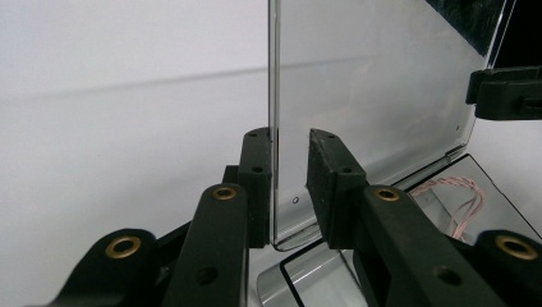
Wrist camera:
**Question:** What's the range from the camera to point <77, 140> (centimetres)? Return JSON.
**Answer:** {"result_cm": 15.6}

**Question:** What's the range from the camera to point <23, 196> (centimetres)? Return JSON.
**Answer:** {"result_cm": 13.3}

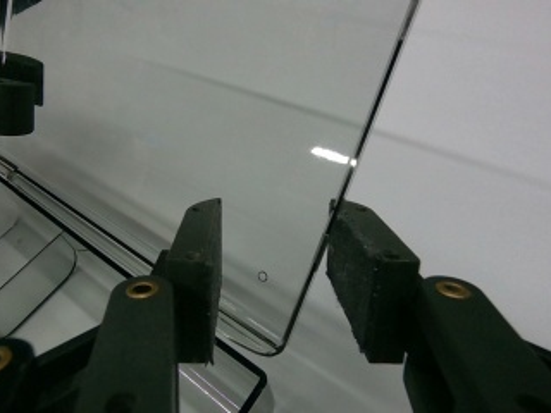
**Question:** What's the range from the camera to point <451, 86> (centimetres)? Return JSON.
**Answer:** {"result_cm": 23.9}

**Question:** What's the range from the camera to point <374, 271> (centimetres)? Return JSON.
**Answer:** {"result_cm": 7.5}

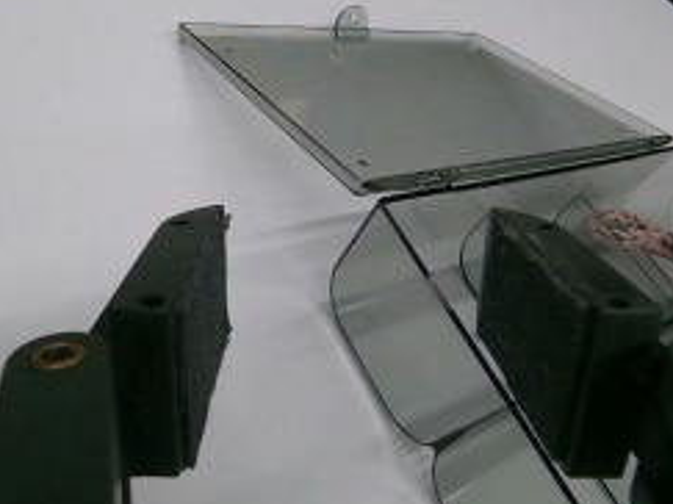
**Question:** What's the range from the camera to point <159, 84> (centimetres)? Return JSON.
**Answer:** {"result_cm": 22.0}

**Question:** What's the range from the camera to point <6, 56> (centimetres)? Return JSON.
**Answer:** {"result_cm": 19.7}

